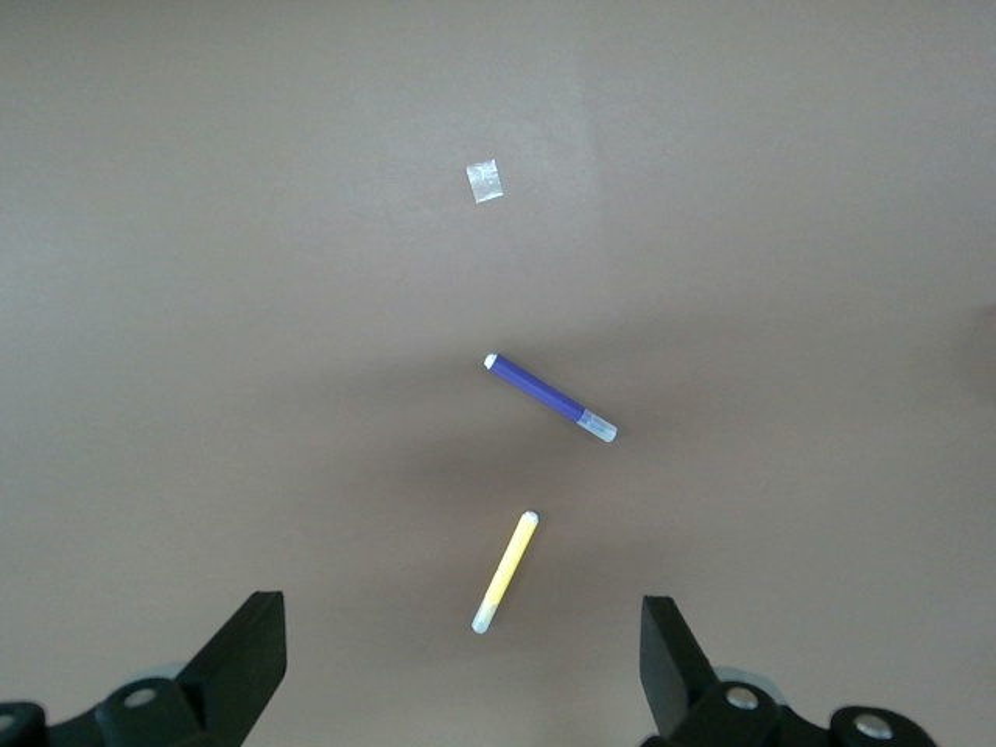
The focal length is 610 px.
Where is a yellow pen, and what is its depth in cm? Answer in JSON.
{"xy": [506, 570], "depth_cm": 56.8}
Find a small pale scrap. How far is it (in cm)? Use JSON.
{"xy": [486, 182], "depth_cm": 49.7}
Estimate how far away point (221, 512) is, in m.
0.564
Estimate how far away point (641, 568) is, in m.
0.575
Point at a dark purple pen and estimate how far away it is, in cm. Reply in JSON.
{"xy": [550, 399], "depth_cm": 53.1}
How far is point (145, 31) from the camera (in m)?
0.472
